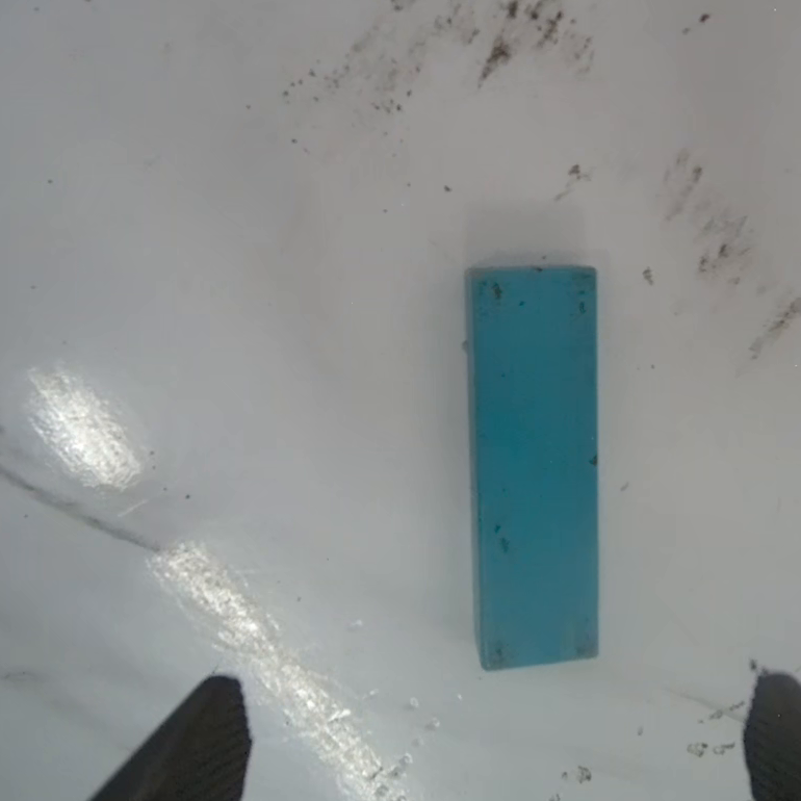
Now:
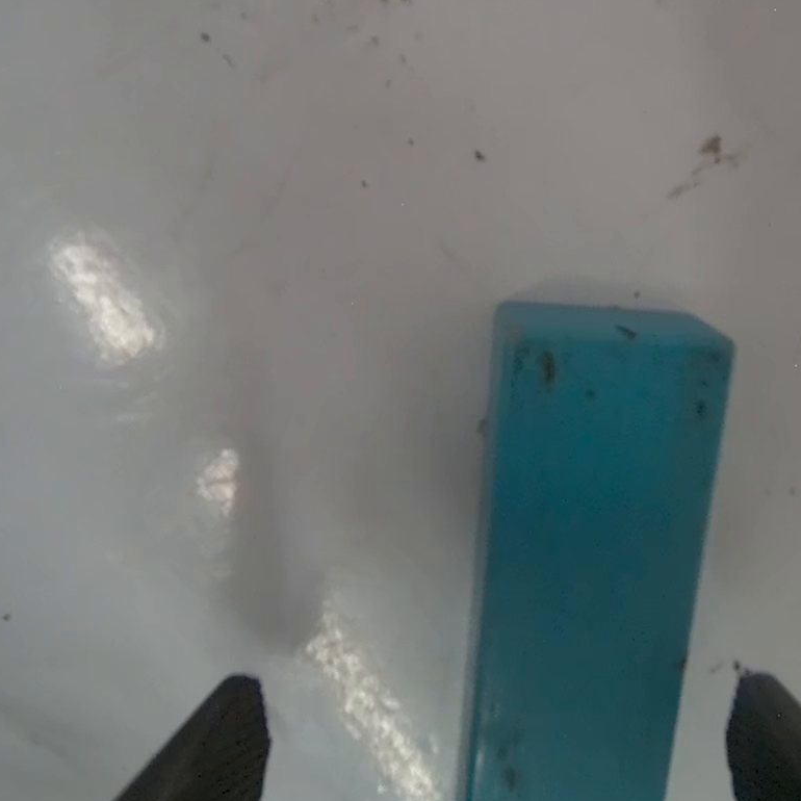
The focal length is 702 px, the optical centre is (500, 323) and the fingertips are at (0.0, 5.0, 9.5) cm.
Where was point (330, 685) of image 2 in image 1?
[384, 519]
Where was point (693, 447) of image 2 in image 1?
[581, 329]
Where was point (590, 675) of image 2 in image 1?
[540, 472]
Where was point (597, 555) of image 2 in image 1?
[535, 397]
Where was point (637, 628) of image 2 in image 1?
[563, 439]
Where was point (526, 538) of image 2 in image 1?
[494, 391]
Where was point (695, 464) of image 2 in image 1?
[583, 337]
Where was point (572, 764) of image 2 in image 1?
[539, 534]
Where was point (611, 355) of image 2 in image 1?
[530, 280]
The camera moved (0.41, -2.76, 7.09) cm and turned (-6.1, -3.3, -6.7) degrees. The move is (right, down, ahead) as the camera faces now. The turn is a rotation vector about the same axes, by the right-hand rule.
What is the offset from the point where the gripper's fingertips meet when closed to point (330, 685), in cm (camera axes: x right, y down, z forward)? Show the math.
In image 1: (384, 519)
Lens distortion: small
With the camera's turn undone = (384, 519) rotated by (6.1, 3.3, 6.7) degrees = (410, 427)
Disparity in y = 427 − 685 = -258 px
Pixels from centre = 427 − 323 = 104 px
Depth = (focal length × move down − pixels from centre × move ahead) ÷ disparity = (702 × (-2.76) − 104 × 7.09) ÷ (-258) = (-1937.52 − 737.36) ÷ (-258) = -2674.88 ÷ (-258) = 10.4 cm
Right of the camera ≈ -2.5 cm
Down from the camera ≈ 5.0 cm
From the fingertips = (right, down, depth) − fingertips = (-2.5, 5.0, 10.4) − (0.0, 5.0, 9.5) = (-2.5, 0.0, 0.9) cm
Between the fingers? maybe
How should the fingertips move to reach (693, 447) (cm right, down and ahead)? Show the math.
In image 1: (581, 329)
Lens distortion: small
With the camera's turn undone = (581, 329) rotated by (6.1, 3.3, 6.7) degrees = (626, 266)
Disparity in y = 266 − 447 = -181 px
Pixels from centre = 266 − 323 = -57 px
Depth = (focal length × move down − pixels from centre × move ahead) ÷ disparity = (702 × (-2.76) − (-57) × 7.09) ÷ (-181) = (-1937.52 − (-404.13)) ÷ (-181) = -1533.39 ÷ (-181) = 8.5 cm
Right of the camera = (x − centre x) × depth ÷ focal length = (693 − 500) × 8.5 ÷ 702 = 2.3 cm
Down from the camera = (y − centre y) × depth ÷ focal length = (447 − 323) × 8.5 ÷ 702 = 1.5 cm
From the fingertips = (right, down, depth) − fingertips = (2.3, 1.5, 8.5) − (0.0, 5.0, 9.5) = (2.3, -3.5, -1.0) cm
Between the fingers? no
